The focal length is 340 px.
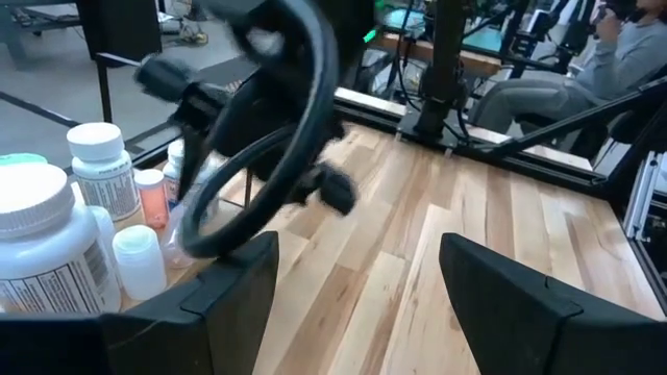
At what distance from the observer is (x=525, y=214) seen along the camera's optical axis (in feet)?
1.885

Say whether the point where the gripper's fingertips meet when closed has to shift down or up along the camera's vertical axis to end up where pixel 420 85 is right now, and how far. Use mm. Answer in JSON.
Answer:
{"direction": "up", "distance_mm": 226}

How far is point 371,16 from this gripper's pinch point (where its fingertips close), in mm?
128

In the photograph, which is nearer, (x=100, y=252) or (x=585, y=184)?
(x=100, y=252)

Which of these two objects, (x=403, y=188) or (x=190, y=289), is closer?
(x=190, y=289)

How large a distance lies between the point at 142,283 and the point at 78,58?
343.6cm

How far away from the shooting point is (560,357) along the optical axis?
59 mm

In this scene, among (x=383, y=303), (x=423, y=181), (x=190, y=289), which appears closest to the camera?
(x=190, y=289)

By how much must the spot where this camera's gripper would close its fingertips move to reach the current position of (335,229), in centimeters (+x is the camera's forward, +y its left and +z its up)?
(36.3, 1.1, -3.6)

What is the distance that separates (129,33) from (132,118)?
1150 millimetres

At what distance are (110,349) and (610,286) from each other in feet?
1.967

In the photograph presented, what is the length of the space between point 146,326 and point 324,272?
1.238 ft

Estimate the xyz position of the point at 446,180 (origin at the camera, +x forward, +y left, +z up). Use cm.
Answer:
(62.1, -20.4, 1.7)

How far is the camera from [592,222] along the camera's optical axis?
1.919ft

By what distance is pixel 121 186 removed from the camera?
34.4 centimetres

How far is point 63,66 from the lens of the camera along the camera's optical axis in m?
2.663

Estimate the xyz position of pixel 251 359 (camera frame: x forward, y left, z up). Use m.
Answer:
(0.083, 0.021, -0.042)

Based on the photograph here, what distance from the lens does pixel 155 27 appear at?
10.040ft

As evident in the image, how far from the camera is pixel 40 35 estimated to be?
3071 mm

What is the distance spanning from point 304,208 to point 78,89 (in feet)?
8.963

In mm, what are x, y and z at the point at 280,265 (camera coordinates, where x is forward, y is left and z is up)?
(410, 66, -91)

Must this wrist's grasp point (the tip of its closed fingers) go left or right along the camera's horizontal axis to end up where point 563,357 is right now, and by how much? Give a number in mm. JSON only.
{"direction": "right", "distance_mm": 30}

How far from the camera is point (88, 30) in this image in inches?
106.37

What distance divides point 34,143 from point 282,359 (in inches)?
88.70

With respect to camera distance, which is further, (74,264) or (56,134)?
(56,134)

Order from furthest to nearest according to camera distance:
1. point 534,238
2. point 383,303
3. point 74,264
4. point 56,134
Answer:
1. point 56,134
2. point 534,238
3. point 383,303
4. point 74,264

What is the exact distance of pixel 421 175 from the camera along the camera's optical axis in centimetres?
62.4
